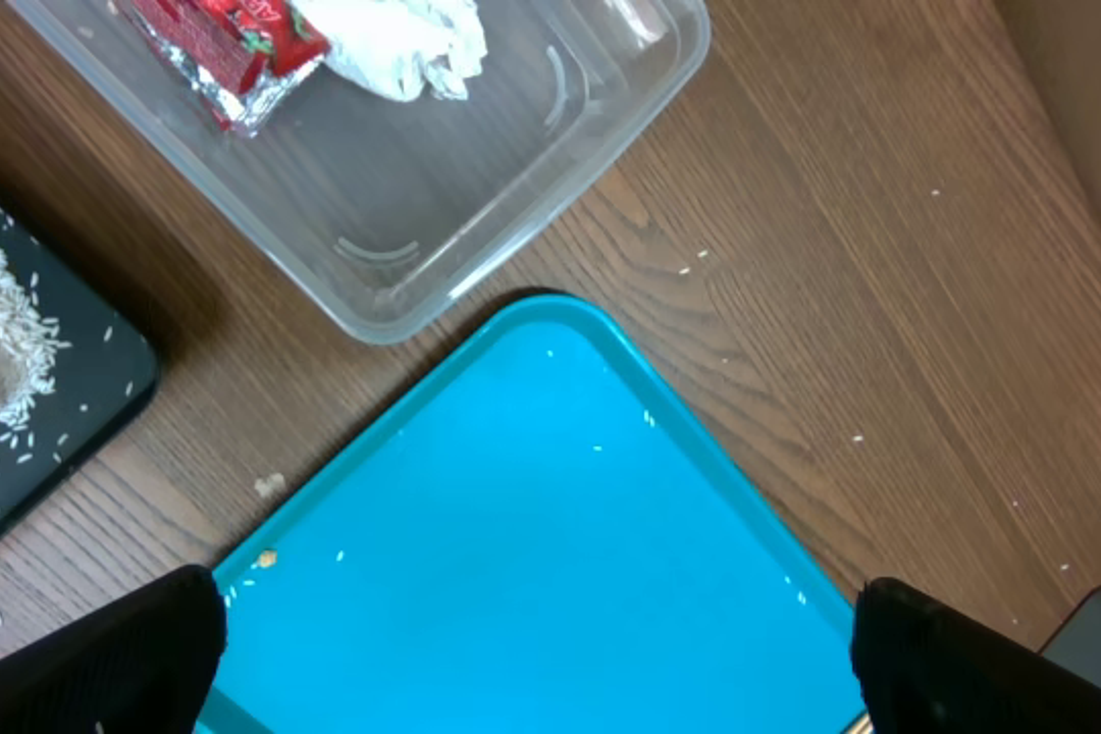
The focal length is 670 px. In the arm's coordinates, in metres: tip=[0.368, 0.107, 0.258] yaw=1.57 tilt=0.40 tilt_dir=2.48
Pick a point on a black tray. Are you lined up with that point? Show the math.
Black tray: at (105, 370)
Where the gripper would land: (412, 366)
Error right in the image ≈ -0.139 m
Error up in the image ≈ 0.003 m
Image right, in the arm's axes = (cos(yaw), sin(yaw)) = (cos(1.57), sin(1.57)) = (0.001, 1.000)
Image up, in the arm's axes = (-sin(yaw), cos(yaw)) = (-1.000, 0.001)
Move = error right · image right + error up · image up = -0.139 · (0.001, 1.000) + 0.003 · (-1.000, 0.001) = (-0.003, -0.139) m
Goal = tip + move = (0.368, 0.107) + (-0.003, -0.139) = (0.365, -0.032) m
Length of the move = √((-0.003)² + (-0.139)²) = 0.139 m
Lined up (within 0.02 m)? 0.139 ≥ 0.02, so no
